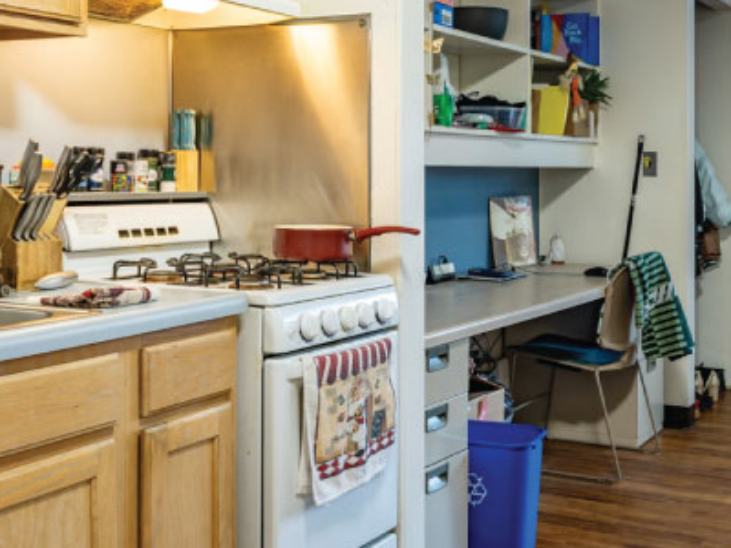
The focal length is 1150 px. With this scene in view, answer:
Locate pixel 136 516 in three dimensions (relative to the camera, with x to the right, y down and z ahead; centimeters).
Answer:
(-43, 45, 222)

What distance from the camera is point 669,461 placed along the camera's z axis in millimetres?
4876

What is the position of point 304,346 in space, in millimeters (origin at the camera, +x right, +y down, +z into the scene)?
(-132, 154, 2517)

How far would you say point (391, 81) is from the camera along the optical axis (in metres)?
2.87

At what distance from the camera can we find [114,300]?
2258mm

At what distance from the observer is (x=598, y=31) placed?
5407mm

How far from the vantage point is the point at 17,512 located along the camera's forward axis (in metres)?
1.96

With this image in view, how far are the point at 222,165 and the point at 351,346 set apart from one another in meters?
0.78

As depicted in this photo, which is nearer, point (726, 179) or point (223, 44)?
point (223, 44)

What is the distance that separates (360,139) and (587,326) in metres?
2.36

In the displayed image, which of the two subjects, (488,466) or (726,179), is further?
(726,179)

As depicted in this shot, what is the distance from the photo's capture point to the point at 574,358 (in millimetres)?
4641

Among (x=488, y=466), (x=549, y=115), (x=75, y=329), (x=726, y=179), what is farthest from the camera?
(x=726, y=179)

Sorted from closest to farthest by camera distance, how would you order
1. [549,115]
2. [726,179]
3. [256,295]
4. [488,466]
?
[256,295], [488,466], [549,115], [726,179]

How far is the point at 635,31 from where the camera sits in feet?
17.7

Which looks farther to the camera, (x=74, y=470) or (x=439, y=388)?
(x=439, y=388)

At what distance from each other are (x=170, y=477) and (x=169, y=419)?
0.11 meters

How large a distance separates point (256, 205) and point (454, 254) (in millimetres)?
1915

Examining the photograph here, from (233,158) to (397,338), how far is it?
0.69 meters

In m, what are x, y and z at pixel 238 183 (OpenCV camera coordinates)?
(-0.35, -0.25, 3.14)

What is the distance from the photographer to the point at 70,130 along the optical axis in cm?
289

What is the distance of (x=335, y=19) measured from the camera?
291 centimetres

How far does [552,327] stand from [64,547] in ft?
11.0
